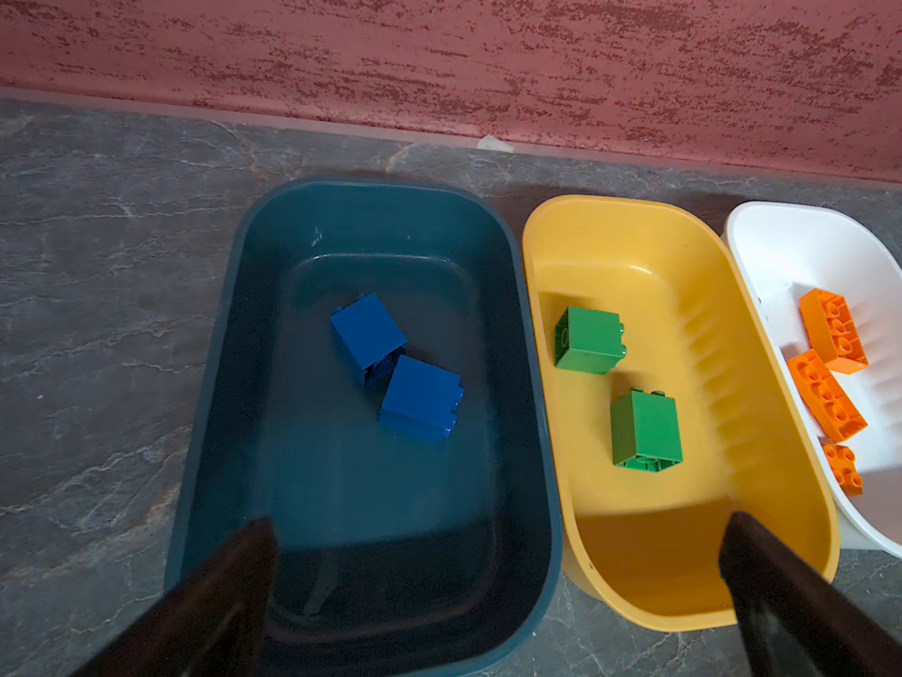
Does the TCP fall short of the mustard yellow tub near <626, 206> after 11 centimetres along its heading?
Yes
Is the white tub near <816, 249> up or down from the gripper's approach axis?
Down
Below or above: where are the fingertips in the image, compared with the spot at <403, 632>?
Above
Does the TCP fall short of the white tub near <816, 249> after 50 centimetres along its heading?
No
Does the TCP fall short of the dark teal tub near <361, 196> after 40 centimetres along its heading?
No
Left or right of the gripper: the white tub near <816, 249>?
Right
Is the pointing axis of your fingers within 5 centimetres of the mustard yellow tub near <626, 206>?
No
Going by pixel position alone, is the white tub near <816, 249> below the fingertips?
No
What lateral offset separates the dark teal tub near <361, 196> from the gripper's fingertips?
86 millimetres left
